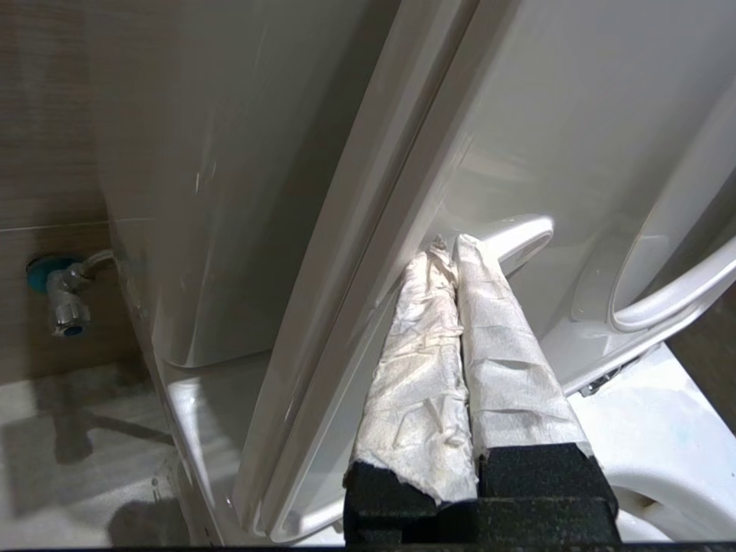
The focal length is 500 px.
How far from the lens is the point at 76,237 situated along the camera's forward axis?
19.67 inches

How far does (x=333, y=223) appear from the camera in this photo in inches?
5.05

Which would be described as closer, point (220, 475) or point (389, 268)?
point (389, 268)

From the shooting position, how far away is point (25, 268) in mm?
509

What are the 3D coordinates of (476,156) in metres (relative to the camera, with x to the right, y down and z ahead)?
(0.025, -0.028, 0.116)

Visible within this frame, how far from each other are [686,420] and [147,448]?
62.1cm

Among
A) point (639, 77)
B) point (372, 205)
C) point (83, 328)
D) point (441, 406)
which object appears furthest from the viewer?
point (83, 328)

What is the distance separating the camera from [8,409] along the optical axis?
25.08 inches

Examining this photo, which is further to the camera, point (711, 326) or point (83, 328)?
point (711, 326)

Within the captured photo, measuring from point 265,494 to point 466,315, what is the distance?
134mm

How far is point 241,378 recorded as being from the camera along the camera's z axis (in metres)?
0.282

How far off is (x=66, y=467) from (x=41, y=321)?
0.590 ft

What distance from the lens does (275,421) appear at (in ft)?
0.571

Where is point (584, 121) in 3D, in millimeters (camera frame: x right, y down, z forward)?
(61, -44, 137)

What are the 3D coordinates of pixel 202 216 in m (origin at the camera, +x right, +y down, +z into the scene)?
(-0.063, -0.023, 0.193)

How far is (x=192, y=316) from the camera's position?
0.765ft

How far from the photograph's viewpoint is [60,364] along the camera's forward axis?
0.661 metres

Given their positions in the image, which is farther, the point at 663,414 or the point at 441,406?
the point at 663,414

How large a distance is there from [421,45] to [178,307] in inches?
6.84

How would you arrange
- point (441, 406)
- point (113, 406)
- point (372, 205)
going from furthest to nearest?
point (113, 406) → point (372, 205) → point (441, 406)

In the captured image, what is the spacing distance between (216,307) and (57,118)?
0.895ft

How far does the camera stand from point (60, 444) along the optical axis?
24.54 inches

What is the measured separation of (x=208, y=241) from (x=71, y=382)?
23.68 inches
